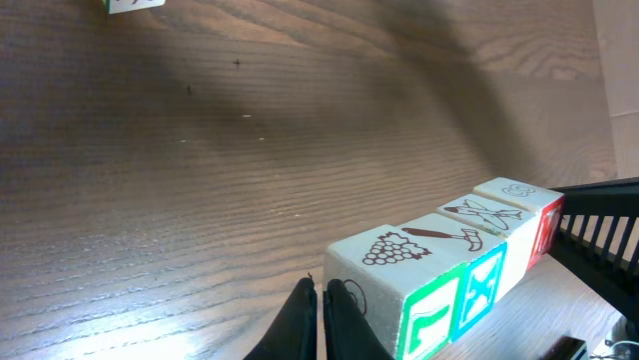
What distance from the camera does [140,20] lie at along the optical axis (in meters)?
0.179

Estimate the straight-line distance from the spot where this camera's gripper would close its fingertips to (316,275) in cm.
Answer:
14.7

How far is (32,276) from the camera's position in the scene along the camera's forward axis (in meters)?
0.148

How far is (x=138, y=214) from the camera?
174 mm

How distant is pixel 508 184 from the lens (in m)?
0.158

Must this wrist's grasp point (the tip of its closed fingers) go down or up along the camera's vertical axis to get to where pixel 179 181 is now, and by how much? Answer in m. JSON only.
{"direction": "up", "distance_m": 0.033}

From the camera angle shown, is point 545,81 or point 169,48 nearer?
point 169,48

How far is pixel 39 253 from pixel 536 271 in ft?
1.734

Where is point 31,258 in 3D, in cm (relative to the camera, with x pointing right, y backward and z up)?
(-13.4, -14.8, -3.6)

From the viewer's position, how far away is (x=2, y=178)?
0.472ft

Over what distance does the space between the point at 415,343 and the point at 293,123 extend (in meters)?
0.176

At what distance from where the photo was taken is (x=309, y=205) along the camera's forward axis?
238mm

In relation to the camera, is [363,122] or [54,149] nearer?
[54,149]

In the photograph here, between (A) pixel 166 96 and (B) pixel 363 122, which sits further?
(B) pixel 363 122

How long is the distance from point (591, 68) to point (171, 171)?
0.837 metres

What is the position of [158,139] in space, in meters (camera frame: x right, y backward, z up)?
(-0.092, -0.182, 0.023)

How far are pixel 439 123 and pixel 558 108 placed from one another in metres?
0.348

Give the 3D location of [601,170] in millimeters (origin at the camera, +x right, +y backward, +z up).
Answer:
(562, -642, 21)

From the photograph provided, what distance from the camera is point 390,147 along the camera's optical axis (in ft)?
0.965

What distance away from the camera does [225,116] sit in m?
0.205

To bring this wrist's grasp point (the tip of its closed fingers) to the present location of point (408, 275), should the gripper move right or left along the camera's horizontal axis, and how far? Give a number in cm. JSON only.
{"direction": "right", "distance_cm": 2.4}

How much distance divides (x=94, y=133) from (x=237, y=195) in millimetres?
83

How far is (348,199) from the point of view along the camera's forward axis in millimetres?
260

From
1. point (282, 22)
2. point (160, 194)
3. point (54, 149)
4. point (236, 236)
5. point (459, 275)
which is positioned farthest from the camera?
point (282, 22)

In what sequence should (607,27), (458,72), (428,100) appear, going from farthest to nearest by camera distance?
(607,27)
(458,72)
(428,100)

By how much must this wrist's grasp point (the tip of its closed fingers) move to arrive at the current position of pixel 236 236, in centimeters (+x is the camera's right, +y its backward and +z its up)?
(-5.3, -11.0, -0.1)

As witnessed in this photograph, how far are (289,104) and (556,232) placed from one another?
0.176 m
